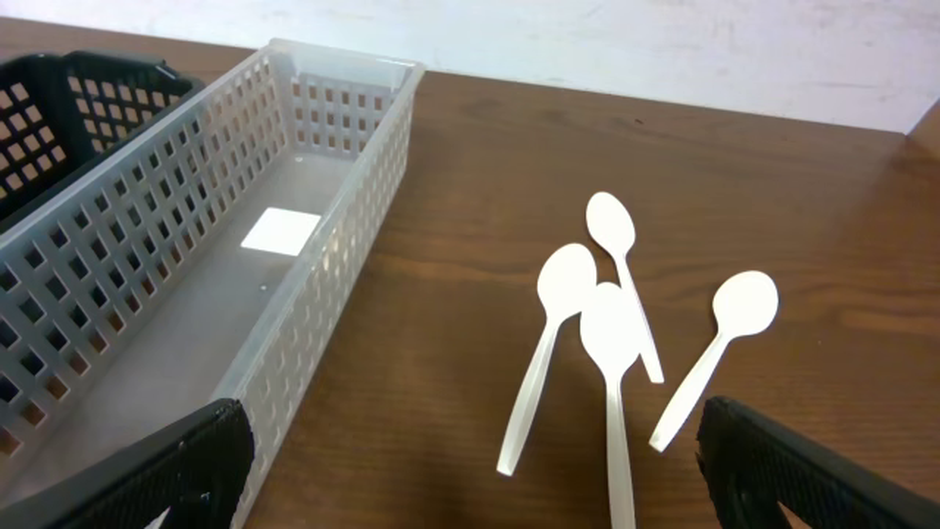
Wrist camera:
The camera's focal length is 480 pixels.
the spoons at 517,432 along-axis offset from the fingertips: 4.6 in.
the spoons at 517,432 side relative to gripper (left/right): Right.
